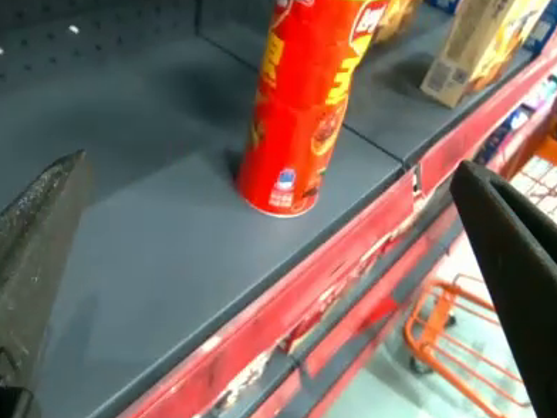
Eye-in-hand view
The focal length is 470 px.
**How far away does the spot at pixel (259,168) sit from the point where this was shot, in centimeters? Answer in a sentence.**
From where the picture was taken, the spot at pixel (259,168) is about 32.8 cm away.

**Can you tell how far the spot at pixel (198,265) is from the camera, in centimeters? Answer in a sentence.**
From the lens, the spot at pixel (198,265) is about 30.4 cm away.

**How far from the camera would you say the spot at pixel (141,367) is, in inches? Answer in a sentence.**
The spot at pixel (141,367) has a depth from the camera of 9.8 in.

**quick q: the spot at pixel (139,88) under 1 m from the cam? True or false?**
true

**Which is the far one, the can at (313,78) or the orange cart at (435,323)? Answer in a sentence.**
Of the can at (313,78) and the orange cart at (435,323), the one with the larger depth is the orange cart.

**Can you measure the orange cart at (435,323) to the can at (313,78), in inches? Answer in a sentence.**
The can at (313,78) lies at a distance from the orange cart at (435,323) of about 54.8 in.

